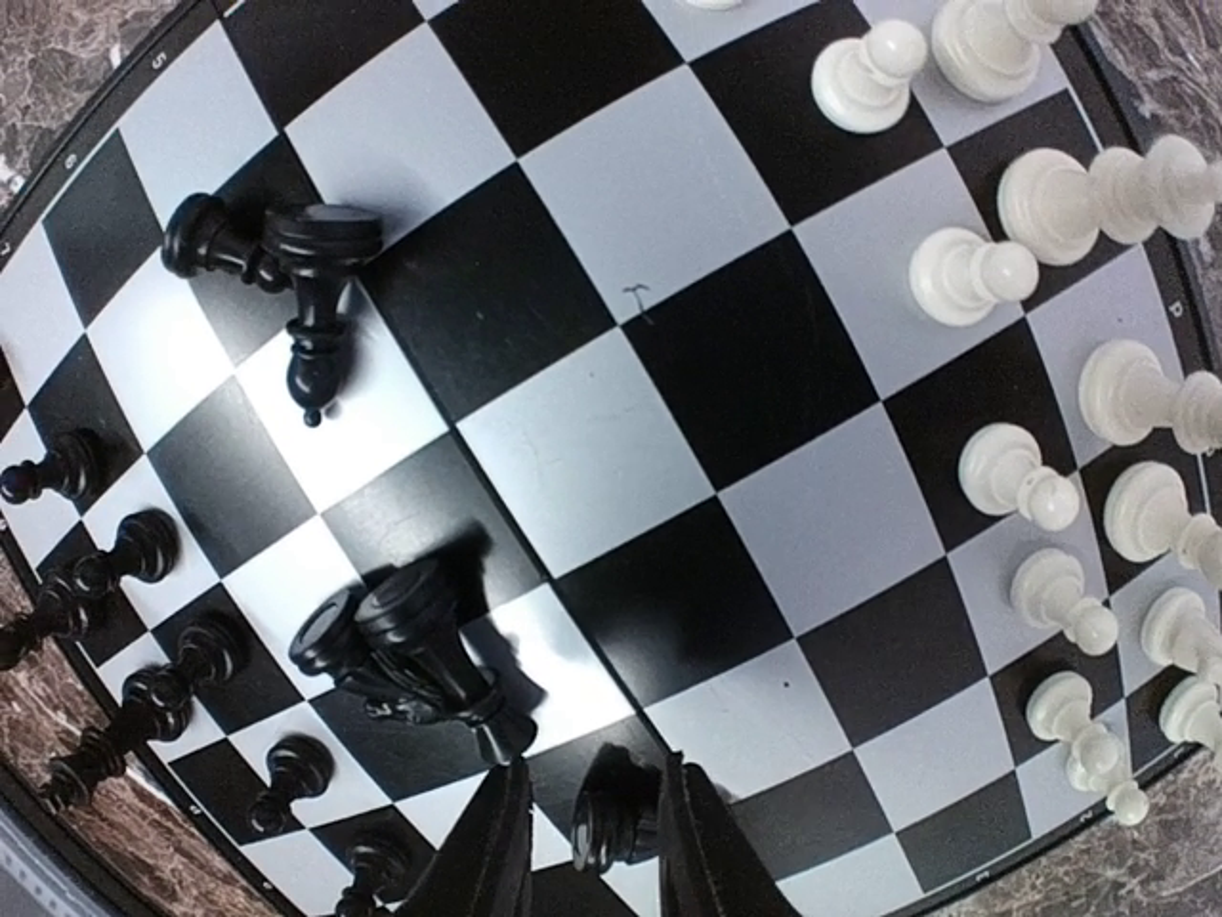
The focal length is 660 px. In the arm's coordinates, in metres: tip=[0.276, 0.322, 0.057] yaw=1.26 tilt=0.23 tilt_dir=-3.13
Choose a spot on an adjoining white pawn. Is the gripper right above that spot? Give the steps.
Adjoining white pawn: pixel (863, 75)
Going straight down, the gripper lands at: (605, 703)
Gap right in the image: about 0.039 m
Gap up in the image: about 0.109 m
Image right, in the arm's axes = (cos(yaw), sin(yaw)) = (cos(1.26), sin(1.26)) = (0.306, 0.952)
Image up, in the arm's axes = (-sin(yaw), cos(yaw)) = (-0.952, 0.306)
Move = gap right * image right + gap up * image up = 0.039 * (0.306, 0.952) + 0.109 * (-0.952, 0.306) = (-0.092, 0.070) m
New position = tip + move = (0.276, 0.322) + (-0.092, 0.070) = (0.184, 0.392) m
Distance to move = sqrt((-0.092)^2 + 0.070^2) = 0.116 m
Lined up (within 0.02 m)? 0.116 >= 0.02, so no
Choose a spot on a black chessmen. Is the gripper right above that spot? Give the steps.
Black chessmen: pixel (172, 688)
Going straight down, the gripper lands at: (605, 703)
Gap right in the image: about -0.084 m
Gap up in the image: about 0.004 m
Image right, in the arm's axes = (cos(yaw), sin(yaw)) = (cos(1.26), sin(1.26)) = (0.306, 0.952)
Image up, in the arm's axes = (-sin(yaw), cos(yaw)) = (-0.952, 0.306)
Move = gap right * image right + gap up * image up = -0.084 * (0.306, 0.952) + 0.004 * (-0.952, 0.306) = (-0.030, -0.079) m
New position = tip + move = (0.276, 0.322) + (-0.030, -0.079) = (0.246, 0.243) m
Distance to move = sqrt((-0.030)^2 + (-0.079)^2) = 0.085 m
Lined up (within 0.02 m)? 0.085 >= 0.02, so no
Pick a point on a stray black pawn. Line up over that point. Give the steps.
Stray black pawn: pixel (298, 759)
Going straight down, the gripper lands at: (605, 703)
Gap right in the image: about -0.069 m
Gap up in the image: about -0.021 m
Image right, in the arm's axes = (cos(yaw), sin(yaw)) = (cos(1.26), sin(1.26)) = (0.306, 0.952)
Image up, in the arm's axes = (-sin(yaw), cos(yaw)) = (-0.952, 0.306)
Move = gap right * image right + gap up * image up = -0.069 * (0.306, 0.952) + (-0.021) * (-0.952, 0.306) = (-0.001, -0.072) m
New position = tip + move = (0.276, 0.322) + (-0.001, -0.072) = (0.275, 0.250) m
Distance to move = sqrt((-0.001)^2 + (-0.072)^2) = 0.072 m
Already lined up (within 0.02 m)? 0.072 >= 0.02, so no
